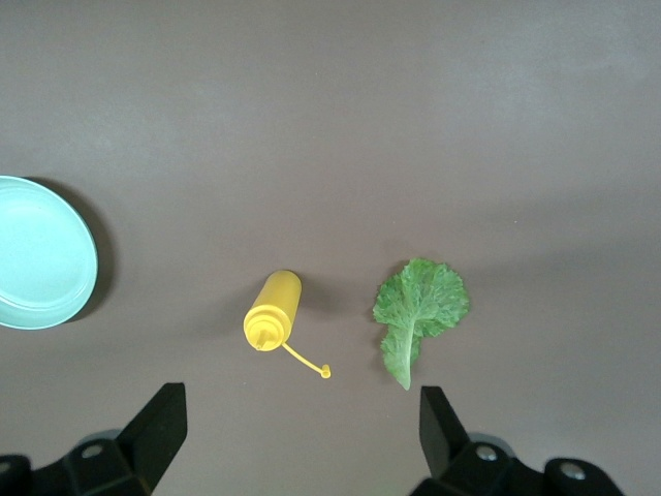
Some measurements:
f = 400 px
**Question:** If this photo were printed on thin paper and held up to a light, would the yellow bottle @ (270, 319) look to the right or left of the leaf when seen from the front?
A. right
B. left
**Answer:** B

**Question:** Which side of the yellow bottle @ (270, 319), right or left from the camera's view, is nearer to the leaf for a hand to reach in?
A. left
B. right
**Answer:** B

